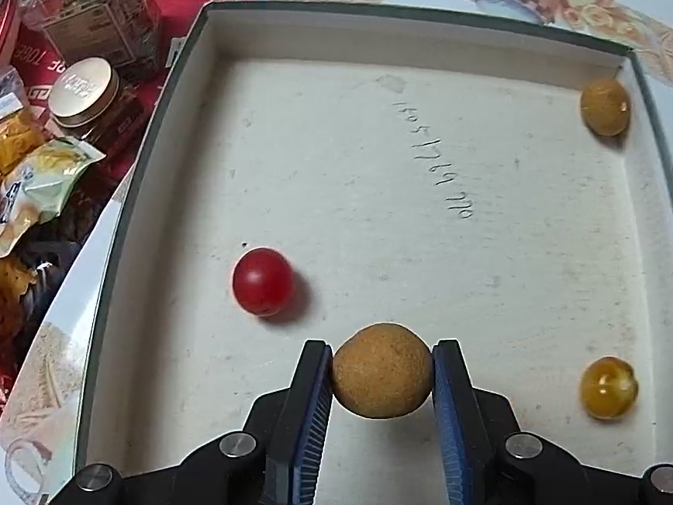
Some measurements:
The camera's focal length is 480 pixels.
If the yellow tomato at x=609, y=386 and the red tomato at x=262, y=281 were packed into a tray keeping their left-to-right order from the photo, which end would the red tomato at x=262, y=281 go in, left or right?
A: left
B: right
A: left
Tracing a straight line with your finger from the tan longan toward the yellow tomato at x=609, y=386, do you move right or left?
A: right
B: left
A: right
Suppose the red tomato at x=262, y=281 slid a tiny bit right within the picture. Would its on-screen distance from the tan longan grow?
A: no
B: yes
A: no
